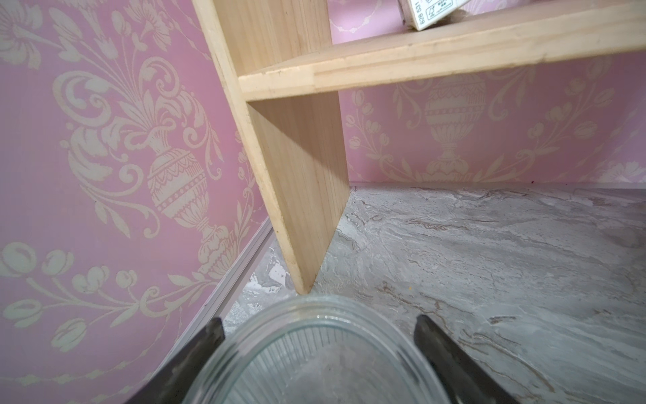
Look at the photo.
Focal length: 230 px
Distance between the spot at (179,110) and the spot at (184,108) please
In inches, please. Just the number.
Answer: 0.3
Depth to the spot at (112,92), please. In inches, please. Just the number.
Answer: 8.8
Camera distance of the spot at (551,82) in inches? Just the number.
Answer: 11.6
Not the pixel distance, the real one: how far is the spot at (212,147) from the spot at (441,195) in inches? Just the number.
Answer: 14.2
